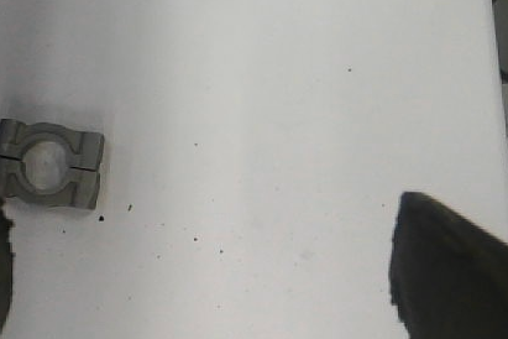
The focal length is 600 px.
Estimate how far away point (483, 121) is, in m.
0.322
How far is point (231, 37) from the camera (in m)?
0.328
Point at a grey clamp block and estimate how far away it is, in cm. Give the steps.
Location: (77, 188)
Opposite edges: (41, 205), (52, 124)
Span in the image = sqrt((52 - 41)^2 + (205 - 124)^2) = 82 px
True span ≈ 4.0 cm
Distance from the camera = focal length * true span / span in the image = 600 * 4.0 / 82 = 29.3 cm
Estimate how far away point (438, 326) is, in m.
0.094
